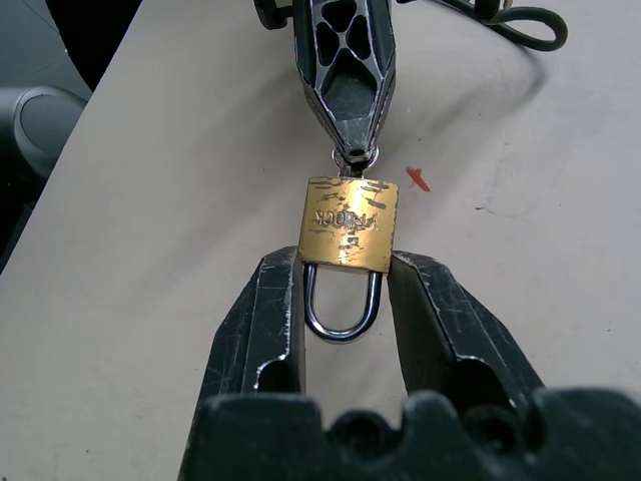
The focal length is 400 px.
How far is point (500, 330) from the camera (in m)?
0.070
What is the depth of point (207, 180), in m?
0.196
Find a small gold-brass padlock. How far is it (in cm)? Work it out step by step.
Position in the image: (351, 212)
Edge pixels: (304, 216), (394, 228)
Span in the image = √((394 − 304)² + (228 − 216)²) = 91 px
Actual span ≈ 2.5 cm
Distance = focal length × actual span / span in the image = 400 × 2.5 / 91 = 11.0 cm
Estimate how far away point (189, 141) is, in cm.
20.5
